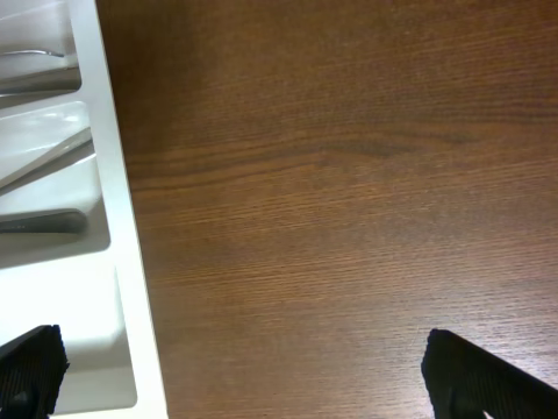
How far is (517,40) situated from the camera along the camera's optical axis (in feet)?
0.894

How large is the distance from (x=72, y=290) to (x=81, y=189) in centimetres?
8.0

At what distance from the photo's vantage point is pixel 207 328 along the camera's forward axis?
28.0 cm

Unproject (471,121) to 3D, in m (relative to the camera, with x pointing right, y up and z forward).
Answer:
(0.132, 0.061, 0.274)

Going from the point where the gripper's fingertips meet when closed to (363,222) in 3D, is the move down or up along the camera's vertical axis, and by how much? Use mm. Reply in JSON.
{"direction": "up", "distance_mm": 25}

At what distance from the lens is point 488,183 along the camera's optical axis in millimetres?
274

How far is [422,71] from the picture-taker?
0.899ft

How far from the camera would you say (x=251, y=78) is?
0.276 metres

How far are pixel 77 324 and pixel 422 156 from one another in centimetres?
28.7

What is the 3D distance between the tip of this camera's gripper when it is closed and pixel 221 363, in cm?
20.5

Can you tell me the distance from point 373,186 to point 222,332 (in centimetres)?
15.3

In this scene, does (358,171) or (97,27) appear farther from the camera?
(358,171)

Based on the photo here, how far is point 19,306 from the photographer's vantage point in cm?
28.1

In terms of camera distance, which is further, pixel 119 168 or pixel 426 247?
pixel 426 247

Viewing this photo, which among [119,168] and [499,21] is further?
[499,21]

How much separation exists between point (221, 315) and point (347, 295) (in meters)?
0.093

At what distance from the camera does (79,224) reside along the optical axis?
27.9cm

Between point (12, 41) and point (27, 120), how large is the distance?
0.280 ft

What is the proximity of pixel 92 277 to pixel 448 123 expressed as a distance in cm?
28.5

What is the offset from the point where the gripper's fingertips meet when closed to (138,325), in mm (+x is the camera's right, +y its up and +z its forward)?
(-78, -38, 134)

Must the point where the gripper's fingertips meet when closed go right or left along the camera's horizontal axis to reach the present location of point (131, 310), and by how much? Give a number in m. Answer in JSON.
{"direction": "left", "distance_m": 0.083}

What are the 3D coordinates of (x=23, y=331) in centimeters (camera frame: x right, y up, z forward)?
(-20.4, -9.8, 28.1)

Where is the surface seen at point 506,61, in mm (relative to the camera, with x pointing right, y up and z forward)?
(155, 102, 273)

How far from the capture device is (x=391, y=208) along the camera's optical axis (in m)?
0.276

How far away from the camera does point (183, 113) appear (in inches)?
10.92
